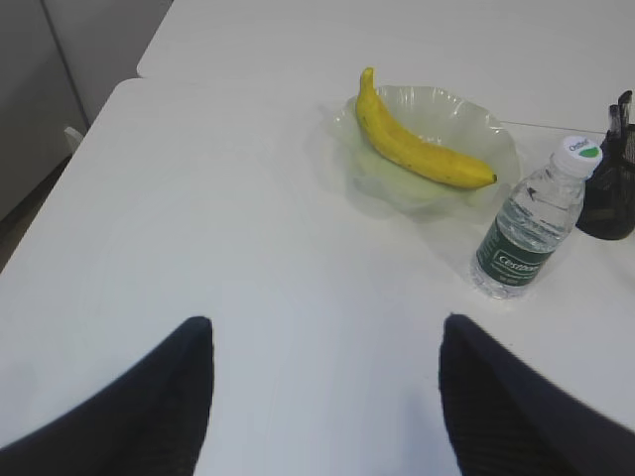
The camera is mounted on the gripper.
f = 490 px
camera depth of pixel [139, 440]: 7 centimeters
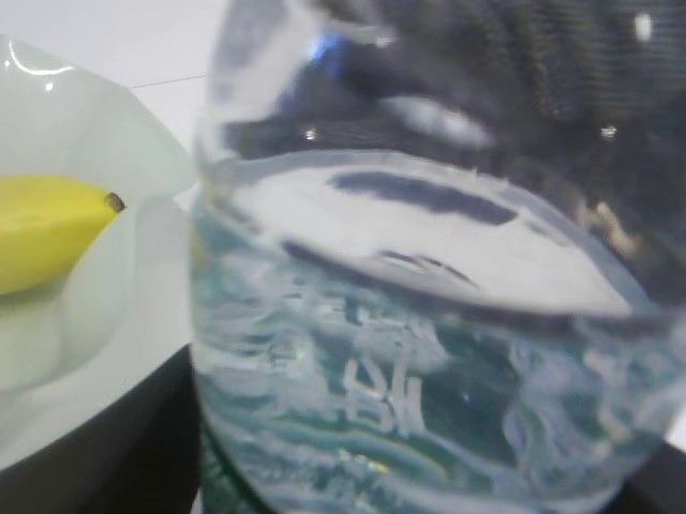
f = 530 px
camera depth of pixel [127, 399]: 9 centimeters
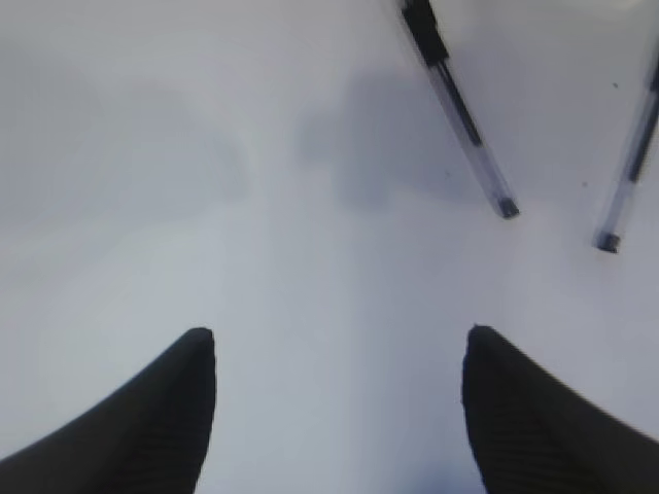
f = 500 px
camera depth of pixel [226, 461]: 25 centimeters
